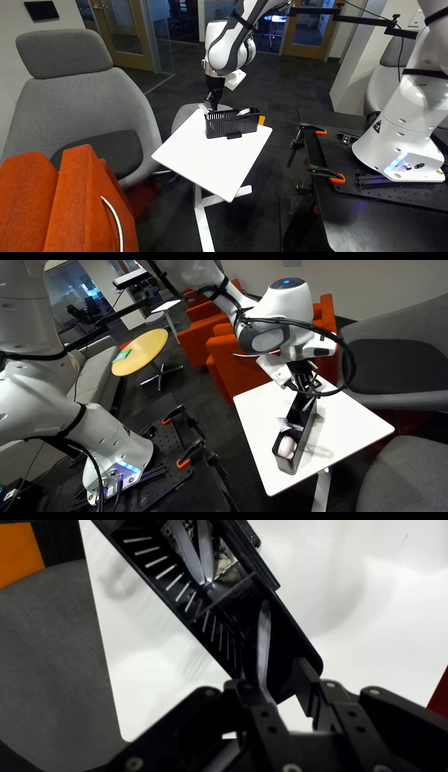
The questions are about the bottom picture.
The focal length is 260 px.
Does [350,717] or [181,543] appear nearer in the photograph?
[350,717]

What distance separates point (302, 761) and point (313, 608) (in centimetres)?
24.2

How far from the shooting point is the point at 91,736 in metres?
0.670

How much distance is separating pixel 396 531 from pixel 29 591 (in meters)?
0.650

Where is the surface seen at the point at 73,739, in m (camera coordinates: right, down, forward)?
(-0.396, 0.240, 0.669)

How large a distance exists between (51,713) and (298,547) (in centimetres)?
68.4

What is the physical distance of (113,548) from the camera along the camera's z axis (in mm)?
257

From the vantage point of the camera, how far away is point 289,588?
28.0cm

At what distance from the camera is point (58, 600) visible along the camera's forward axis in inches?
21.45

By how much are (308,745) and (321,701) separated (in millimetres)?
33

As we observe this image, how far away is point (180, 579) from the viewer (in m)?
0.221

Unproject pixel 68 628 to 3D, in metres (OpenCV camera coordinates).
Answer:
(-0.347, -0.040, 0.567)

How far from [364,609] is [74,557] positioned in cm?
93.9

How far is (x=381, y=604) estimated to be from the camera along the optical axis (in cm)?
29.0

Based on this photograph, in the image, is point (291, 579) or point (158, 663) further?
point (158, 663)

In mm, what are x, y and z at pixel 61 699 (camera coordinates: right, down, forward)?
(-400, 127, 626)

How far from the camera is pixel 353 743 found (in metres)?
0.080

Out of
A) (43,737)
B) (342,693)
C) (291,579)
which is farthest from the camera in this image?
(43,737)

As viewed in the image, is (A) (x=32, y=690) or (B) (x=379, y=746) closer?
(B) (x=379, y=746)

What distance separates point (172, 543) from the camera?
24.3 centimetres

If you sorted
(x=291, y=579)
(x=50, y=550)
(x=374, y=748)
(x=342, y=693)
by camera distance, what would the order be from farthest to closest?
(x=50, y=550) → (x=291, y=579) → (x=342, y=693) → (x=374, y=748)

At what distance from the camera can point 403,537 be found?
26.2cm

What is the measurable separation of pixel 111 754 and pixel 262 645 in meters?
0.651
